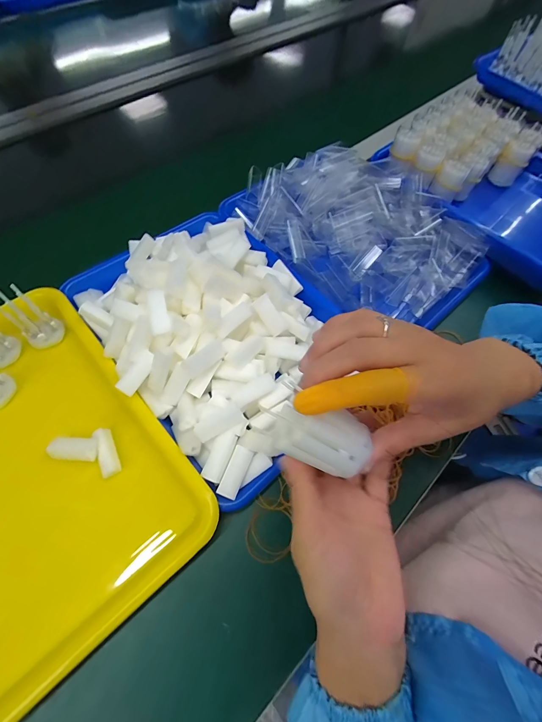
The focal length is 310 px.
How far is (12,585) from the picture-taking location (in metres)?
0.266

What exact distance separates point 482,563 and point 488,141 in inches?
22.23

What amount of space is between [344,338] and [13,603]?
339 mm

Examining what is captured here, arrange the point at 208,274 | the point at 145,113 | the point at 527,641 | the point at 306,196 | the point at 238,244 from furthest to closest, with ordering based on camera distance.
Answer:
the point at 145,113
the point at 306,196
the point at 238,244
the point at 208,274
the point at 527,641

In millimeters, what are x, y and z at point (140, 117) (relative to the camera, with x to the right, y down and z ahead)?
(-855, -1602, 2065)

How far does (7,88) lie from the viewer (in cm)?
128.9

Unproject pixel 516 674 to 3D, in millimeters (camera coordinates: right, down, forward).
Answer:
(120, 153, 154)

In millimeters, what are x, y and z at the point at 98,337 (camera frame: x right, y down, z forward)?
(-194, -26, 352)

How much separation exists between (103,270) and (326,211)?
31.3 centimetres

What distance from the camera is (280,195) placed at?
45.0 centimetres

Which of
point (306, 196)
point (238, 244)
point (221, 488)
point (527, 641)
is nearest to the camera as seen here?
point (527, 641)

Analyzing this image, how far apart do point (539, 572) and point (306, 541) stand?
0.148 metres

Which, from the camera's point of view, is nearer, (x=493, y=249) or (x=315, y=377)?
(x=315, y=377)

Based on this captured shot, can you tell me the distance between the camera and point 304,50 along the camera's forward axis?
1.551 m

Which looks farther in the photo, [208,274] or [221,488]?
[208,274]

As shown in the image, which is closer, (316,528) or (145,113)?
(316,528)

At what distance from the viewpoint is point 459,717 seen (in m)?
0.163

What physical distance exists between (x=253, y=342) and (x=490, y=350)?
0.210 m

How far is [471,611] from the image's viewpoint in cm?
19.8

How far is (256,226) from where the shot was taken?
0.458 meters

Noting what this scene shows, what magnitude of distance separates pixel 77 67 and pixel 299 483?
2441mm

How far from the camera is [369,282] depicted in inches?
16.47

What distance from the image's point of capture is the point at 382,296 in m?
0.422
